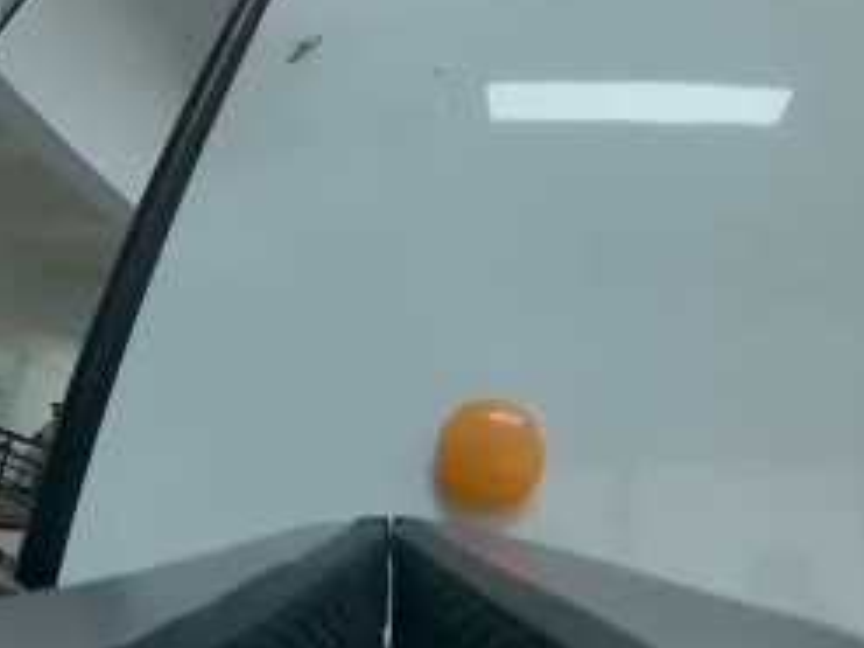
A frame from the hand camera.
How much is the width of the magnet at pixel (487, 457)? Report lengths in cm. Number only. 3.0
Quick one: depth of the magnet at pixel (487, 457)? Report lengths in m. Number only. 0.139
